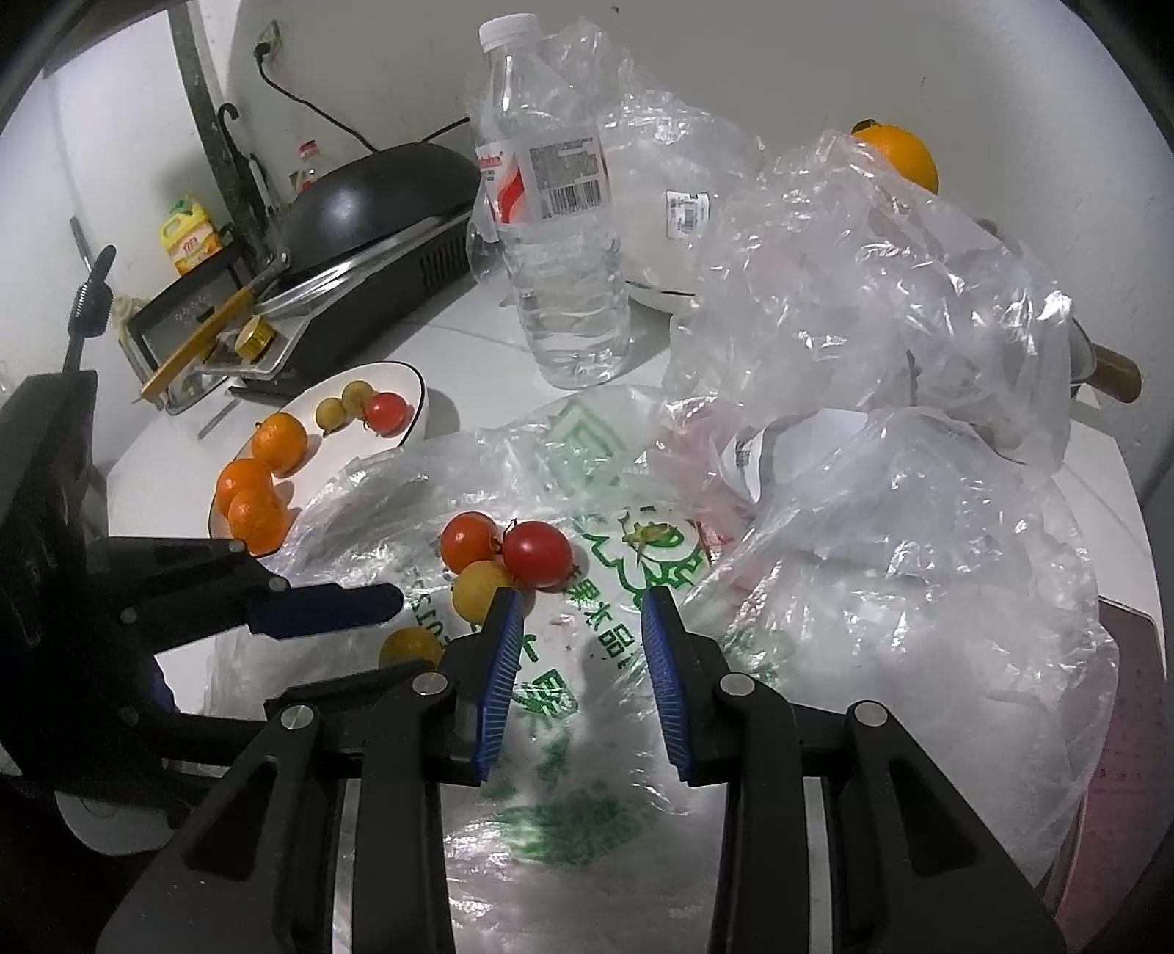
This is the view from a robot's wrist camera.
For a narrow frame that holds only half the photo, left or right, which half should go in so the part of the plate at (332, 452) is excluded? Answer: Right.
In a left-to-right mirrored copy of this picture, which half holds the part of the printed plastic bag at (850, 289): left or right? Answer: Left.
